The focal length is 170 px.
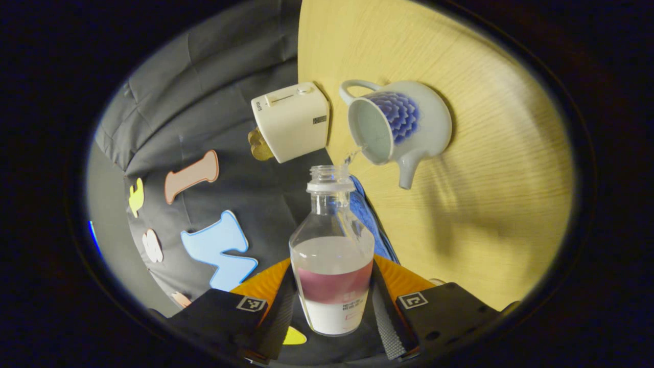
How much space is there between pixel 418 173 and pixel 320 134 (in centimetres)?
27.7

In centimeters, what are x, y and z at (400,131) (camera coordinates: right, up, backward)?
(4.7, 4.0, -9.2)

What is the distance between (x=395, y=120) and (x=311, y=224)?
0.309ft

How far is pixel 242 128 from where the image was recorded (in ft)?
1.71

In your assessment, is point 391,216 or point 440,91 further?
point 391,216

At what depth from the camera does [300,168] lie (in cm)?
51.3

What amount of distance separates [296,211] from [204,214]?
33.2 cm

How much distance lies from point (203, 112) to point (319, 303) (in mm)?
609

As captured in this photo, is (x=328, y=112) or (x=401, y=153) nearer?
(x=401, y=153)

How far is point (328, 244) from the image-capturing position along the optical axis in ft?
0.31

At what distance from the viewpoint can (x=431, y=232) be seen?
18.9cm

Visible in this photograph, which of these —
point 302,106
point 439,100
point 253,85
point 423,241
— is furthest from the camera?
point 253,85

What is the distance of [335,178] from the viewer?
0.347 feet

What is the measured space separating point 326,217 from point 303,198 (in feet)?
1.30

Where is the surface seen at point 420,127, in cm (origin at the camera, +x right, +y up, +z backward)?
(6.4, 4.7, -9.3)

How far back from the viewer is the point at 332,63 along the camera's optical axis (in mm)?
198

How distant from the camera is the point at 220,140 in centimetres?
50.2

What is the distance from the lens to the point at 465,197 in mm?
117

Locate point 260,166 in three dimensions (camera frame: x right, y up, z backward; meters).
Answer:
(-0.221, 0.075, -0.499)

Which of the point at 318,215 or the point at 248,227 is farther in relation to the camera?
the point at 248,227

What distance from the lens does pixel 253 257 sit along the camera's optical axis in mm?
432

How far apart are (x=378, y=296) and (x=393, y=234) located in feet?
0.88

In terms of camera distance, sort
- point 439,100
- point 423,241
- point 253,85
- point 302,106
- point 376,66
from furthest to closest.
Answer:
point 253,85
point 302,106
point 423,241
point 376,66
point 439,100
